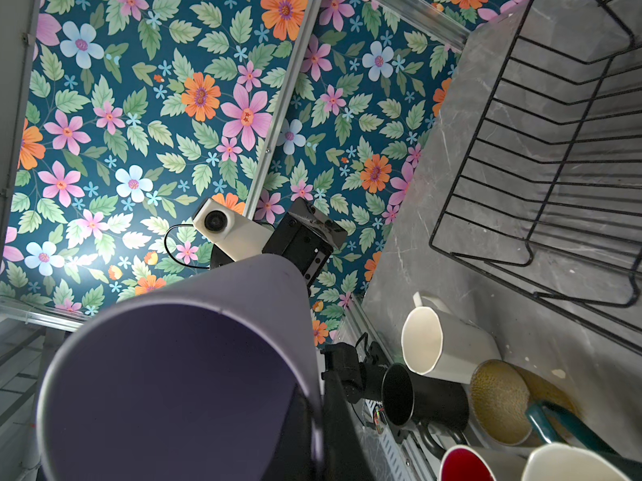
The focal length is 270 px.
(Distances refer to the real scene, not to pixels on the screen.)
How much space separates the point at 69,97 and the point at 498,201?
0.943 meters

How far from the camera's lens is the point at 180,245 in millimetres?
749

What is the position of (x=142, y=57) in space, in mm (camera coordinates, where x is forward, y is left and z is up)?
(618, 426, 410)

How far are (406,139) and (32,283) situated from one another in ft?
3.580

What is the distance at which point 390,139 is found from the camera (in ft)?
2.541

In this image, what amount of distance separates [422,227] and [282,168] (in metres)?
0.394

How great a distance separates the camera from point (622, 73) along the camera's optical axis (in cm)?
32.9

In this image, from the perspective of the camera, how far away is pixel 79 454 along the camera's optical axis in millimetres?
80

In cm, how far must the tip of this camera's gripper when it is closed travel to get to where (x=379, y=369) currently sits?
53.9

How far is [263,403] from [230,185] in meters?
0.674

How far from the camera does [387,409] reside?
426 mm

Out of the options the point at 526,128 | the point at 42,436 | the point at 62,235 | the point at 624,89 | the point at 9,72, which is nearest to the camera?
the point at 42,436

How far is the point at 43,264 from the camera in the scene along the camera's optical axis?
0.699 metres

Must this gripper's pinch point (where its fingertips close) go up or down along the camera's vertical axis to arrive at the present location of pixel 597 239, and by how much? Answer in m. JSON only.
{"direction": "up", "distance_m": 0.049}

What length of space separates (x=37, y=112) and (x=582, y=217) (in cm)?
105.9

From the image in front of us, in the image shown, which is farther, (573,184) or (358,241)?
(358,241)

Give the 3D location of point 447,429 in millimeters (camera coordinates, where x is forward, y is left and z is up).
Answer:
(387, -176, -246)

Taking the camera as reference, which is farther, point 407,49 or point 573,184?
point 407,49

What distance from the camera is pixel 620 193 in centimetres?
30.3

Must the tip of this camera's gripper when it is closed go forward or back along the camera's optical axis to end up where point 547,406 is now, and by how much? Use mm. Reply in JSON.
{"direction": "forward", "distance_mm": 148}

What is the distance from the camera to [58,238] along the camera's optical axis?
0.690 metres

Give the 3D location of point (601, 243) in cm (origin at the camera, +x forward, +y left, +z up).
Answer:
(30.9, -31.3, -0.3)

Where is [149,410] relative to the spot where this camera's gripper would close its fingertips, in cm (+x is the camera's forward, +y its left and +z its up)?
(0.8, 6.3, -1.4)

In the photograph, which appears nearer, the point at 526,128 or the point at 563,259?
the point at 563,259

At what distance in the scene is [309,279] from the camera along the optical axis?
0.302 metres

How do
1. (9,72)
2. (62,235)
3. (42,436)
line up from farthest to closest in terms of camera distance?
1. (62,235)
2. (9,72)
3. (42,436)

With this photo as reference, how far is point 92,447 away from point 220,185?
703mm
